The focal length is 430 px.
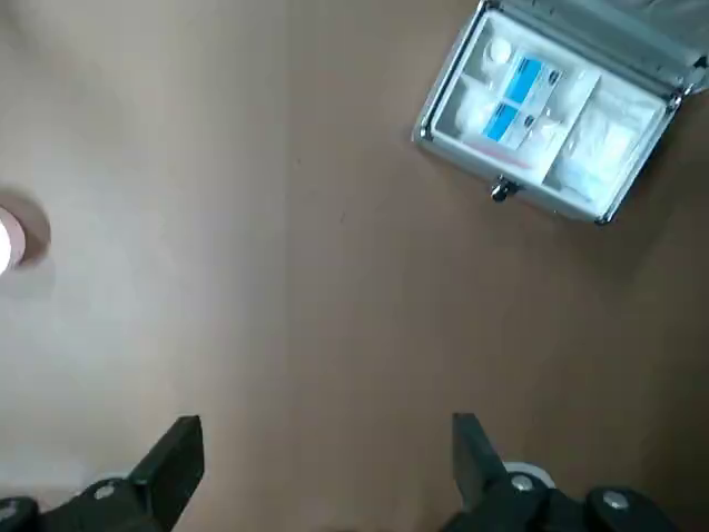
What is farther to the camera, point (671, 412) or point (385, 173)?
point (671, 412)

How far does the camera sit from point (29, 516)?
0.093 m

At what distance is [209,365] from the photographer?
2.218ft

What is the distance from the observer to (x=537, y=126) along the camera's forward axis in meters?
0.498

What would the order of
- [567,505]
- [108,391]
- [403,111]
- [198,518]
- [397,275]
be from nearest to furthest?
1. [567,505]
2. [403,111]
3. [397,275]
4. [108,391]
5. [198,518]

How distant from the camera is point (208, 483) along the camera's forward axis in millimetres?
720

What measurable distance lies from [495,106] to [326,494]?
64.7 centimetres

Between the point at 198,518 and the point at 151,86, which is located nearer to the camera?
the point at 151,86

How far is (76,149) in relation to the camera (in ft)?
2.010

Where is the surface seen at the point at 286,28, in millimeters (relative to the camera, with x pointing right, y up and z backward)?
(-91, 317, -573)

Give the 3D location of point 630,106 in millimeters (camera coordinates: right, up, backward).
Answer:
(320, 185, -496)

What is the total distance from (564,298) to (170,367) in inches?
24.26

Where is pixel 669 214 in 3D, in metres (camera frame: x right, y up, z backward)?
(0.450, 0.074, -0.610)

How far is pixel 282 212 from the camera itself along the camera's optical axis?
0.624 meters

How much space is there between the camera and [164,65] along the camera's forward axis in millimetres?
586

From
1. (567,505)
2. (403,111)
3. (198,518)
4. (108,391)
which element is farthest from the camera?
(198,518)

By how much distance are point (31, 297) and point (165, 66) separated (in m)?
0.408

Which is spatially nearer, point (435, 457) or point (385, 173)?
point (385, 173)

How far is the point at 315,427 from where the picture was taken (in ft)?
2.276

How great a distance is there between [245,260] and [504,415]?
1.550 ft

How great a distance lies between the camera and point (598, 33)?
469 millimetres

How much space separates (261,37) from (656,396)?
0.795 meters

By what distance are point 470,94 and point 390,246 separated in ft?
0.757
